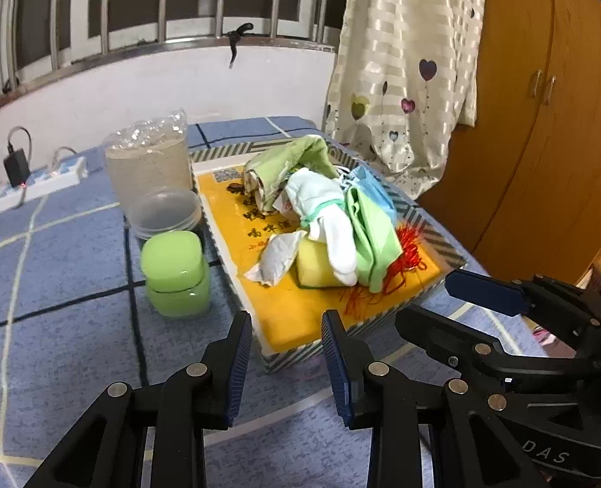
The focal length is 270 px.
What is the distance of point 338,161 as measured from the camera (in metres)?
0.42

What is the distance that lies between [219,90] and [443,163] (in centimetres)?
64.5

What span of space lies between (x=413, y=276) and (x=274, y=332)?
0.16 meters

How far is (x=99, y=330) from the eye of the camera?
17.7 centimetres

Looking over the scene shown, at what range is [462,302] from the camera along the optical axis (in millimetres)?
250

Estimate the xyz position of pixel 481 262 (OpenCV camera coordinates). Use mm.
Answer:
(703, 67, 870)

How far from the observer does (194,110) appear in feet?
1.90

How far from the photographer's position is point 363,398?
0.07 m

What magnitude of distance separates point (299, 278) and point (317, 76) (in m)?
0.67

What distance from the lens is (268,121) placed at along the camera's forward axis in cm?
57.6

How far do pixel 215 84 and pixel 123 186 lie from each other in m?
0.48

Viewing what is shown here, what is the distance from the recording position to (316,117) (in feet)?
2.47

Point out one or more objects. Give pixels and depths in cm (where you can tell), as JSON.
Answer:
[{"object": "crumpled tissue", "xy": [274, 256], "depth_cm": 23.6}, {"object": "striped tray", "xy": [442, 240], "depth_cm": 27.5}, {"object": "green jar", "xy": [176, 273], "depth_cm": 17.1}, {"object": "blue checked cloth", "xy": [45, 345]}, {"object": "yellow sponge", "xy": [315, 267], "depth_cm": 23.3}, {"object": "clear lidded tub", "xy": [165, 214]}]

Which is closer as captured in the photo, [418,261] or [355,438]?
[355,438]

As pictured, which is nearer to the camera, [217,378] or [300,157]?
[217,378]

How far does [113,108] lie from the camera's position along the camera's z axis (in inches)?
18.45

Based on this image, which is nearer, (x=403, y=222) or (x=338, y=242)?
(x=338, y=242)

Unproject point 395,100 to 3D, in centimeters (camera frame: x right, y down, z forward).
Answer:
(28.7, -42.2, 68.0)
